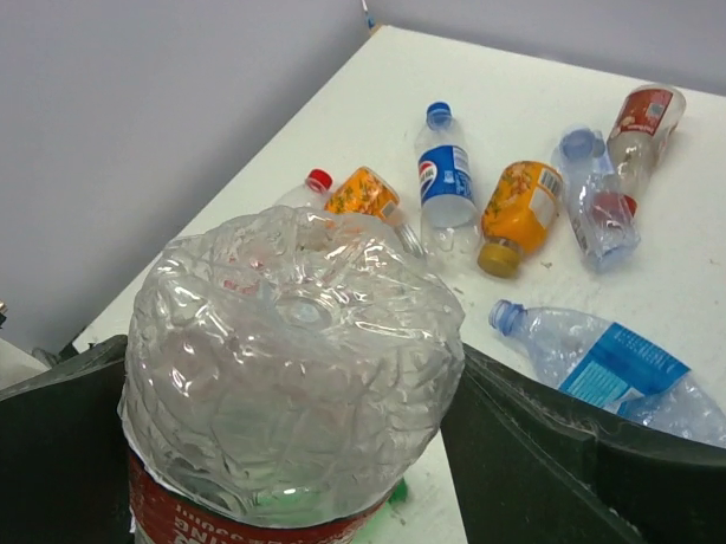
The orange bottle at (520, 212) appears at a camera distance of fifty-one centimetres.
The orange bottle at (520, 212) measures six centimetres across.
The range from the camera to the red label at (646, 103) is fifty-one centimetres.
